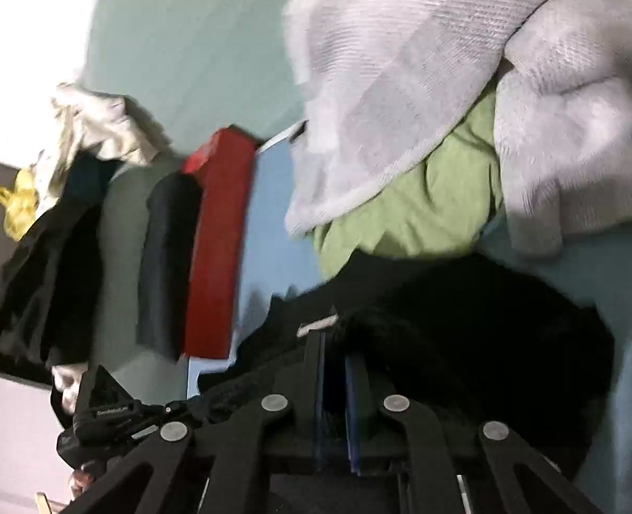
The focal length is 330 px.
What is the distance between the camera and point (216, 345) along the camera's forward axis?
47.0 cm

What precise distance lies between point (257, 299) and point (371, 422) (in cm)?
38.2

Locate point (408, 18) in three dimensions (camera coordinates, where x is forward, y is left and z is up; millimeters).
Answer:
(155, -55, 145)

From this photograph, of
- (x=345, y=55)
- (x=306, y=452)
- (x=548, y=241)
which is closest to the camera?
(x=306, y=452)

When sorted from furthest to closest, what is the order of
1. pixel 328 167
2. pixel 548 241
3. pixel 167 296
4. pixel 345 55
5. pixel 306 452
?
pixel 167 296 → pixel 328 167 → pixel 345 55 → pixel 548 241 → pixel 306 452

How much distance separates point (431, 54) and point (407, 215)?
0.118 m

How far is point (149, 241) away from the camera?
518 millimetres

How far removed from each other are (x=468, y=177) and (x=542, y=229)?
0.207 feet

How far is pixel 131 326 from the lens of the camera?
579 millimetres

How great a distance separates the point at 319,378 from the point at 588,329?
14.0 cm

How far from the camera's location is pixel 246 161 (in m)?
0.540

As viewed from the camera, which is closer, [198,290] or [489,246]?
[489,246]

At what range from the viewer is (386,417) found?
0.229 ft

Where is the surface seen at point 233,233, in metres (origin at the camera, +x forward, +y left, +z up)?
(0.511, 0.133, 0.037)

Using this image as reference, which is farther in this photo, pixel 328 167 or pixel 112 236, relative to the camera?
pixel 112 236

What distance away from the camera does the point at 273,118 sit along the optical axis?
18.52 inches

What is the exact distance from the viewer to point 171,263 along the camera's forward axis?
0.447 m

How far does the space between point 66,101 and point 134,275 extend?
404mm

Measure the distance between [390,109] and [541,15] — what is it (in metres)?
0.125

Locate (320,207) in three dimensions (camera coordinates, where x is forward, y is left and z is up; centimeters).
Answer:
(30.8, -0.4, 4.6)

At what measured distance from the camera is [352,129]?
241mm

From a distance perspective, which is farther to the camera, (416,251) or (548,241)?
(416,251)

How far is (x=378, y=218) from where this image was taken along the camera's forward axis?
10.24 inches
